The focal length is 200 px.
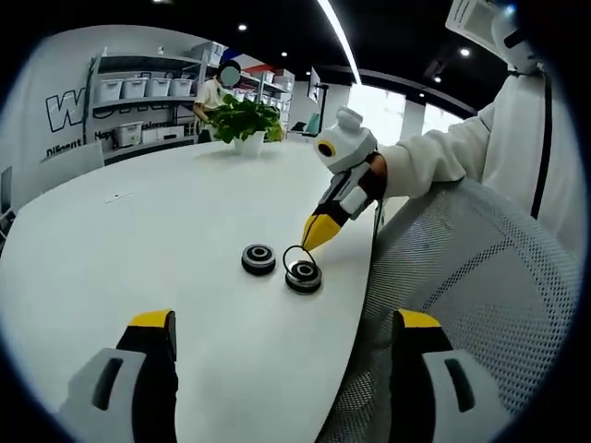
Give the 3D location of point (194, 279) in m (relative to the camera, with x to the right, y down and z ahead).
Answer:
(-0.116, 0.064, 0.206)

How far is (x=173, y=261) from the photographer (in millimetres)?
224

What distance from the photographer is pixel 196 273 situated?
21.5cm

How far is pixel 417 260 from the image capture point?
9.16 inches

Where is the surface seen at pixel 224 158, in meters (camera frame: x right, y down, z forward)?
(-0.305, -0.306, 0.816)

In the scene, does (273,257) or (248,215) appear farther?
(248,215)

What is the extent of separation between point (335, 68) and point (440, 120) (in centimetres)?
324.7

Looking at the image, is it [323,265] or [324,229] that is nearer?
[324,229]

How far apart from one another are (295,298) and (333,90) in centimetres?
606.7

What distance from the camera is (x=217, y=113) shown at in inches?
29.10

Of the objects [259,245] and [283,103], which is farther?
[283,103]

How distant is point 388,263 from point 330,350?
205 millimetres

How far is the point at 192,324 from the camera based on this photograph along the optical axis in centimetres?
15.5

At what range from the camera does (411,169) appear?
0.24m

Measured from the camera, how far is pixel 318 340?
16.4cm

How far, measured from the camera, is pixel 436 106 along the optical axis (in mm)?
3578

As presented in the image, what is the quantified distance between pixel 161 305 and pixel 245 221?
21.2cm
